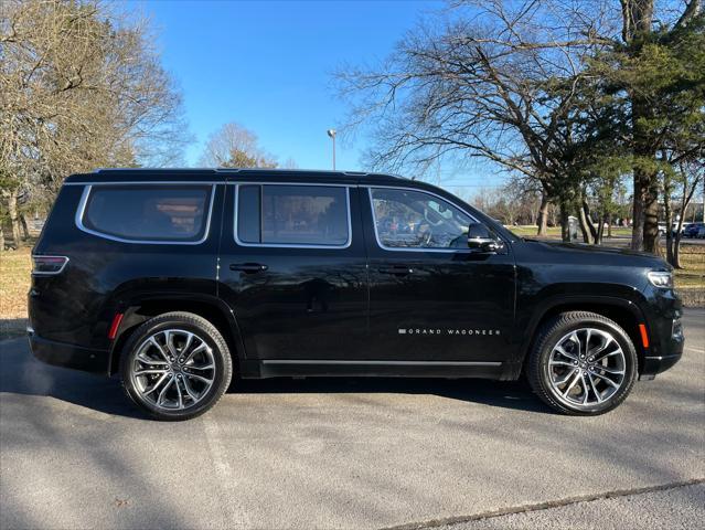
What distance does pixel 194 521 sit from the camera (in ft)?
9.15

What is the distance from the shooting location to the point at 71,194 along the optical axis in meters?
4.21

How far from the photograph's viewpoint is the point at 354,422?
13.5ft

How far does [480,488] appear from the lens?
3.11 m

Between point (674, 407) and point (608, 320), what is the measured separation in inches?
41.3

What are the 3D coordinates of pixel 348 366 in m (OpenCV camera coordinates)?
(-0.03, 0.80, 4.19)

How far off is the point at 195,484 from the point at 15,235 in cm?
3463

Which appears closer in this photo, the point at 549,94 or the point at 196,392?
the point at 196,392

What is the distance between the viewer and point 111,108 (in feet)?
61.3

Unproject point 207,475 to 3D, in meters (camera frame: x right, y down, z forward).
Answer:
(-0.90, 1.30, 3.28)

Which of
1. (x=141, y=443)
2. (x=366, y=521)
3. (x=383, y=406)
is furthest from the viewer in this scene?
(x=383, y=406)

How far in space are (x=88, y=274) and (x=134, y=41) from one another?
1829 cm

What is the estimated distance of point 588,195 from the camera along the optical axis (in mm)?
13461

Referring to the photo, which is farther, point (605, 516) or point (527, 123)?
point (527, 123)

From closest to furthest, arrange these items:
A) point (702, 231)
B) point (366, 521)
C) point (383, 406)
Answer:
point (366, 521)
point (383, 406)
point (702, 231)

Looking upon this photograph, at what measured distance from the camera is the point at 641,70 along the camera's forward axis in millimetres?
10984

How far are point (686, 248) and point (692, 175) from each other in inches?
769

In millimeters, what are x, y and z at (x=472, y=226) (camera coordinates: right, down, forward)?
(924, -293, 4070)

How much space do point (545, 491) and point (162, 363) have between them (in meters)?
2.85

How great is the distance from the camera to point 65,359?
416 centimetres

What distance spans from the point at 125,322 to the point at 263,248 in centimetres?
123

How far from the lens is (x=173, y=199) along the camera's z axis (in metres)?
4.24

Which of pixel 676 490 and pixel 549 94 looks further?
pixel 549 94
